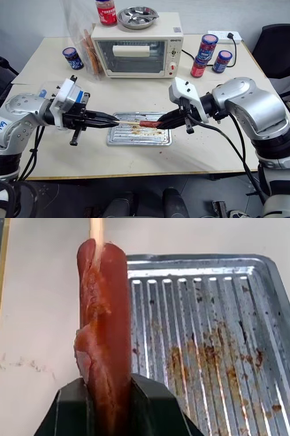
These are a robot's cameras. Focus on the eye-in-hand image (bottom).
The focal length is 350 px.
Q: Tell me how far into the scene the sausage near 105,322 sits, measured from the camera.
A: That's 92 millimetres.
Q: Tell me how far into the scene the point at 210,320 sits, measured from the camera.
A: That's 275 millimetres.
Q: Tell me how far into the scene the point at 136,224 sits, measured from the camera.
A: That's 337 millimetres.
